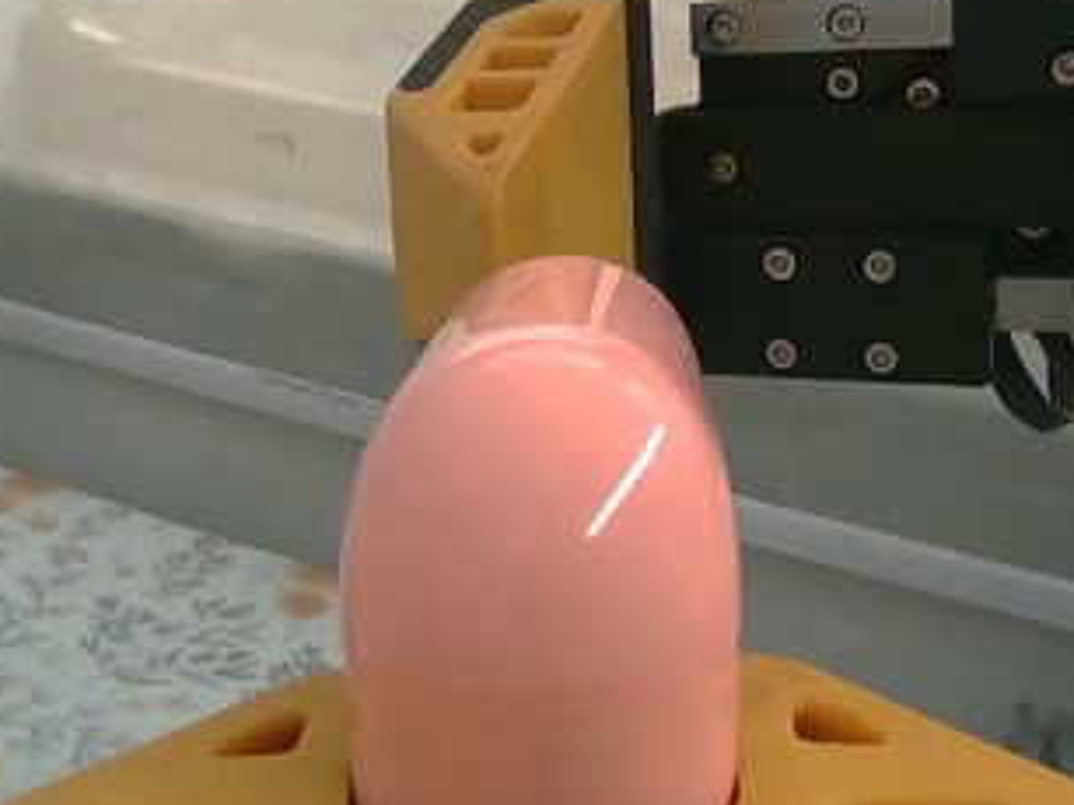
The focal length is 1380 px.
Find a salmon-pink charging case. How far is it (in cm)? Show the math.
Pixel: (540, 551)
Opposite edges: (348, 663), (736, 663)
Size in pixels = 736 − 348 = 388 px
True size ≈ 2.0 cm
Distance from the camera = focal length × true size ÷ size in pixels = 1380 × 2.0 ÷ 388 = 7.1 cm
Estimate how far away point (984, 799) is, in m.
0.072
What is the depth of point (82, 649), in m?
0.658
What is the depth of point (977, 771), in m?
0.075
